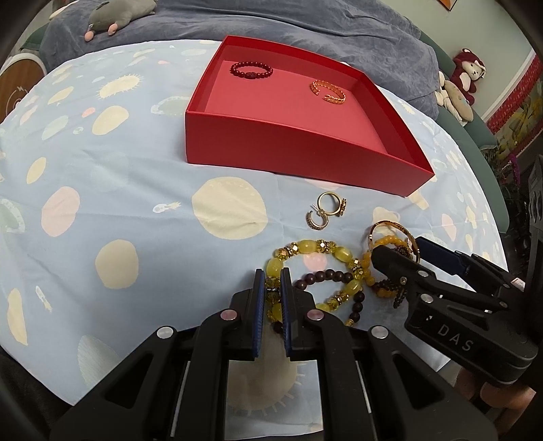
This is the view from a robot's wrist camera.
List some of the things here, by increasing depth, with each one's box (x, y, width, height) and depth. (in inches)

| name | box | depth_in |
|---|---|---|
| red box | [186, 36, 248, 160] | 4.9 |
| dark brown bead bracelet | [272, 269, 93, 65] | 5.3 |
| gold ring | [317, 191, 30, 25] | 6.7 |
| dark red bead bracelet | [230, 61, 43, 18] | 9.2 |
| gold bangle | [310, 80, 36, 24] | 11.0 |

